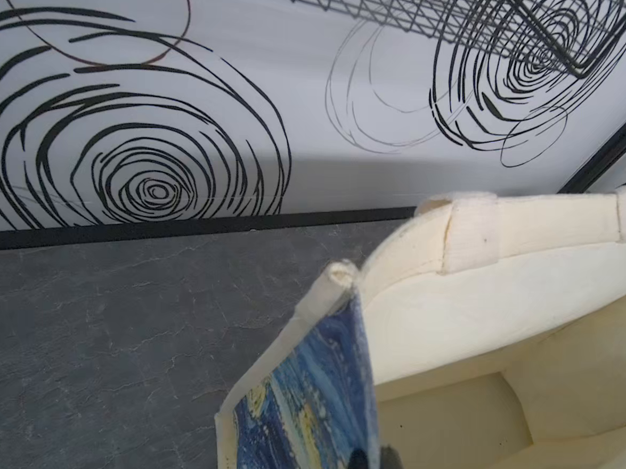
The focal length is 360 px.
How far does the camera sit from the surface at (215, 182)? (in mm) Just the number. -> 460
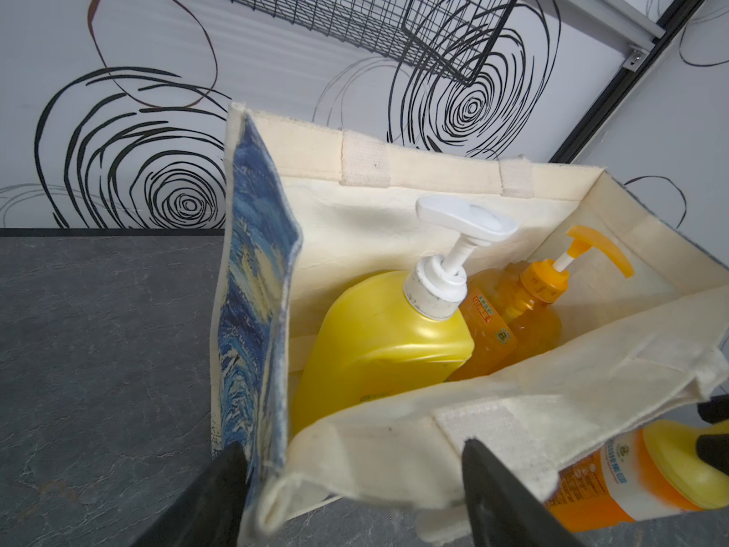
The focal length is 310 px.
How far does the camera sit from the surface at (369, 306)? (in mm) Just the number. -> 205
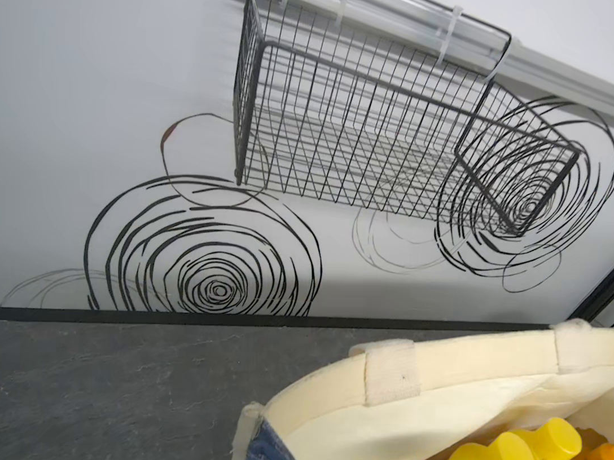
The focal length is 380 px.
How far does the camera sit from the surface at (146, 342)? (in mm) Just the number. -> 508
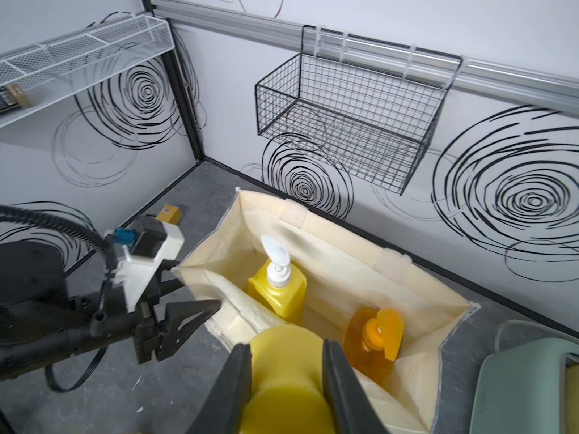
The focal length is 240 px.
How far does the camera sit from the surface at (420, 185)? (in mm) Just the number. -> 554
